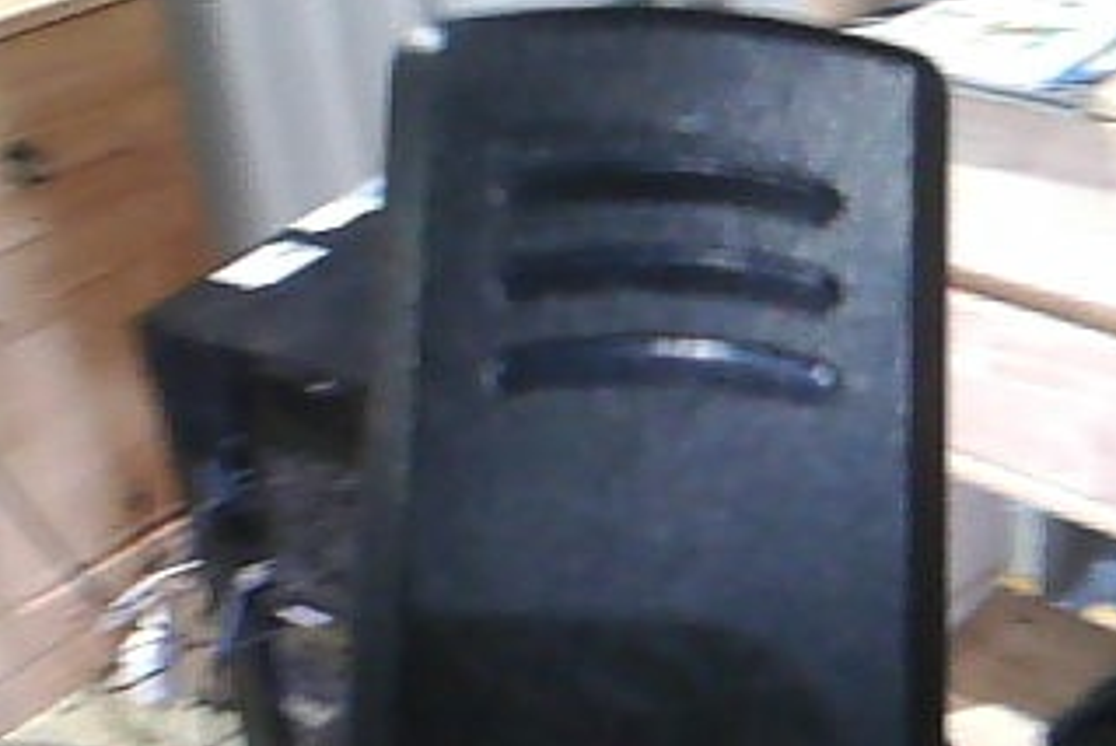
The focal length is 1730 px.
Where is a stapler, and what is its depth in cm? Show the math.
Pixel: (652, 509)
Edge pixels: (355, 656), (942, 656)
Apparent size = 942 − 355 = 587 px
True size ≈ 3.3 cm
Distance = focal length × true size ÷ apparent size = 1730 × 3.3 ÷ 587 = 9.7 cm
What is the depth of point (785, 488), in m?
0.10
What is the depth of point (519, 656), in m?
0.10
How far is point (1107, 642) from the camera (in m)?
1.62
